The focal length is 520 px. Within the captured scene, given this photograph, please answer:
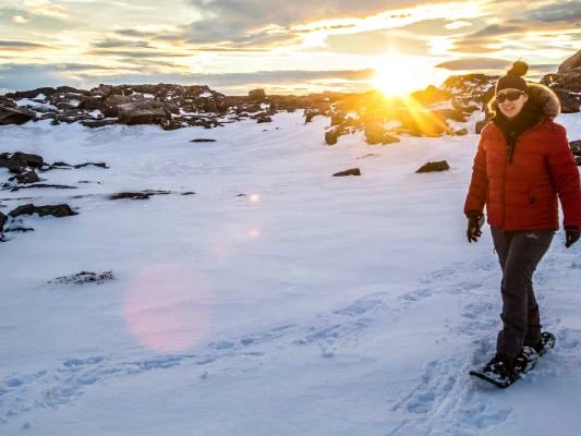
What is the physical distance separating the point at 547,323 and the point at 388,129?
20.2 m

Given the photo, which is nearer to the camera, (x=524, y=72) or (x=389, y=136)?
(x=524, y=72)

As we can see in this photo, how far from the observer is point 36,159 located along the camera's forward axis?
21880mm

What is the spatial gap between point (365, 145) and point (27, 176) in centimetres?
1311

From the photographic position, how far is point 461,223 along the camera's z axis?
950 centimetres

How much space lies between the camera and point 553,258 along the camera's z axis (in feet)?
22.4

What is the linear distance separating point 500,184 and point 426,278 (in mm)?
2969

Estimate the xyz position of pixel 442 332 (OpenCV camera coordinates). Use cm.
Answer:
(138, 105, 469)

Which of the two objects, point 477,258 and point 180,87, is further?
point 180,87

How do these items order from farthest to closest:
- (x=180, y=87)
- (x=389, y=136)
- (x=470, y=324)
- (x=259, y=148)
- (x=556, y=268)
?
(x=180, y=87), (x=259, y=148), (x=389, y=136), (x=556, y=268), (x=470, y=324)

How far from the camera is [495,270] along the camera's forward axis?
662cm

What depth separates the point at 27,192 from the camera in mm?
16050

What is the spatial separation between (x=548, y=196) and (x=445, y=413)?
5.40 feet

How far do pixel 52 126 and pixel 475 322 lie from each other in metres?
33.7

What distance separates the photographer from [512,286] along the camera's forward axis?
147 inches

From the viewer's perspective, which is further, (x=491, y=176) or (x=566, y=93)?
(x=566, y=93)

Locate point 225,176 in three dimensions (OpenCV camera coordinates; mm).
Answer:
(-2450, -1587, 19843)

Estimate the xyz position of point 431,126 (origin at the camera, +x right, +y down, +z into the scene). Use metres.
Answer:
(6.52, -4.22, 23.87)

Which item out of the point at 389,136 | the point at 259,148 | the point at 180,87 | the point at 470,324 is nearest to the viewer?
the point at 470,324

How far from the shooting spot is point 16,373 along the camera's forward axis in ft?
14.7

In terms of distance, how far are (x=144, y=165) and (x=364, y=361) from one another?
20478 mm

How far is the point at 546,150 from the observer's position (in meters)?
3.47

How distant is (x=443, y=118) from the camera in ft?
87.0
